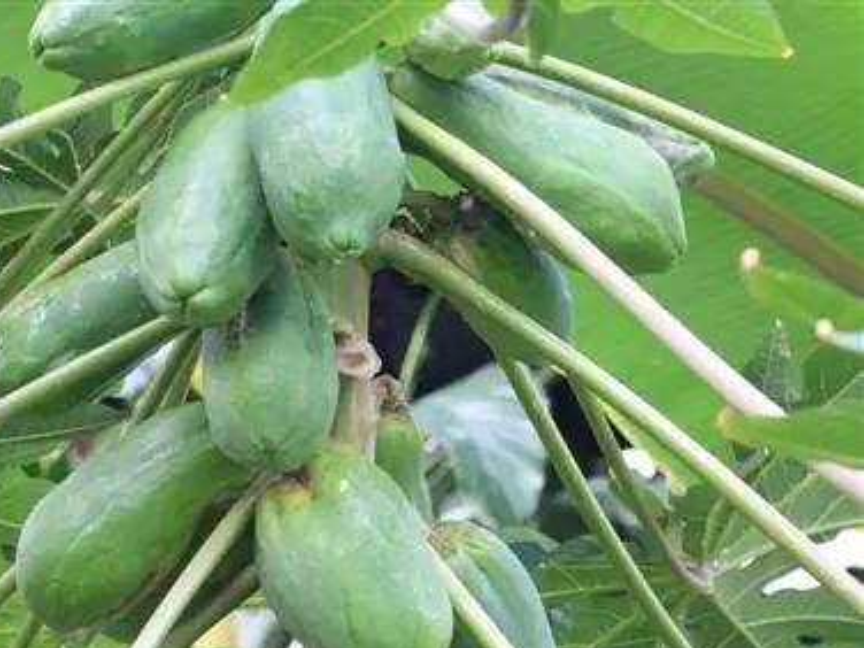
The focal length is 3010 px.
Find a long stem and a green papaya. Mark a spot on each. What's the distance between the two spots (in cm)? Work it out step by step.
Long stem: pixel (47, 233), depth ≈ 232.1 cm
Green papaya: pixel (564, 164), depth ≈ 207.0 cm
Gap in the image plane ≈ 37.8 cm
Depth gap = 232.1 − 207.0 = 25.1 cm
Total distance = √(gap in the image plane² + depth gap²) = √(37.8² + 25.1²) = 45.4 cm
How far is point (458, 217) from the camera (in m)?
2.142
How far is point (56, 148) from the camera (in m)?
2.471
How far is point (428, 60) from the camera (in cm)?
208.4
